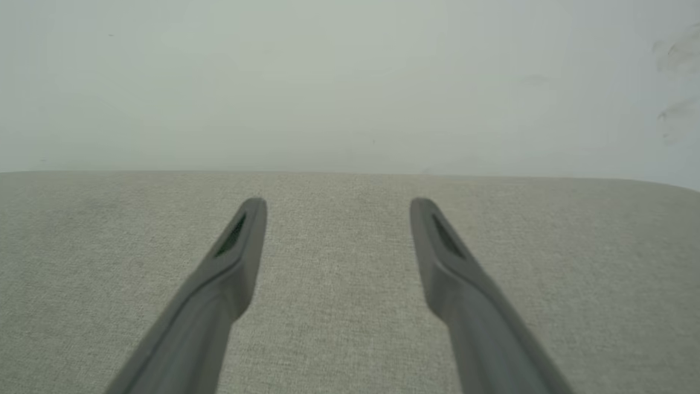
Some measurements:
Tell me how far into the scene the spot at pixel (515, 72) sits, measured from the camera. In m, please. Leave out the unit.

0.522

Work out how far the spot at pixel (499, 228) is from the camera's viewpoint. In m, please. Leave out the unit.

0.340

Would the spot at pixel (175, 203) be more than 0.7 m from the camera in this shot?

Nope

Which is closer to where the photo was taken from, the spot at pixel (506, 250) or the spot at pixel (550, 120)?

spot at pixel (506, 250)

How far from the spot at pixel (175, 203) is the spot at pixel (515, 72) in m? Leave out the unit.

0.487

Say the depth of the spot at pixel (698, 282). In m, please. Leave out the unit.

0.283

how far away is the spot at pixel (32, 253) from the camera in this shot
In m, please. Leave out the unit.

0.329

